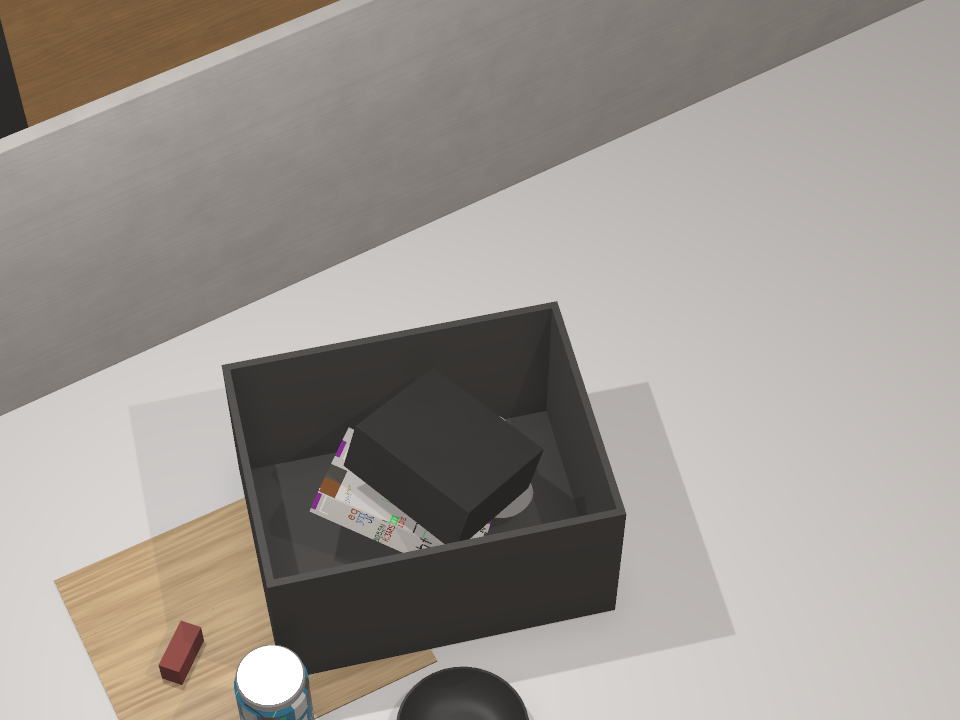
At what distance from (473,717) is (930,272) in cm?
88.6

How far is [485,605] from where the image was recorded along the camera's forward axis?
239.2 cm

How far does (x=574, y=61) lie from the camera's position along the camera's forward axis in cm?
280.3

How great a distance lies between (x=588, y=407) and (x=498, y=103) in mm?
574

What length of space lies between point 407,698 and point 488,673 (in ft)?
0.320

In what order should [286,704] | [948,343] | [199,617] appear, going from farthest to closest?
[948,343], [199,617], [286,704]

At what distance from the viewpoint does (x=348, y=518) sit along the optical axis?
2.424 meters

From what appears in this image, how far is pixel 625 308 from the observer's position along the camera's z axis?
2738 mm

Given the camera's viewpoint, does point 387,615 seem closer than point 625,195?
Yes

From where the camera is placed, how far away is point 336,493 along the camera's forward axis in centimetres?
242.2

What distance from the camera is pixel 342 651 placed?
7.875ft

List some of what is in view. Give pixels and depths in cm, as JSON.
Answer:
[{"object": "block", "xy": [181, 652], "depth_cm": 240.6}, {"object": "box", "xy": [442, 457], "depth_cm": 235.5}]

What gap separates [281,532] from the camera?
8.312 ft

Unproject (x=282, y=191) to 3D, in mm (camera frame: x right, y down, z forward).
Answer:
(-253, -216, 2679)

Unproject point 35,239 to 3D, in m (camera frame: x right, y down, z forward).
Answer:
(-0.531, -0.144, 2.498)

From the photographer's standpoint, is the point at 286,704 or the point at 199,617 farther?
the point at 199,617

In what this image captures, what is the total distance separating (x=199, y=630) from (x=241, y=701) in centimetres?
18.0

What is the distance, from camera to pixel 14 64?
426.8 centimetres
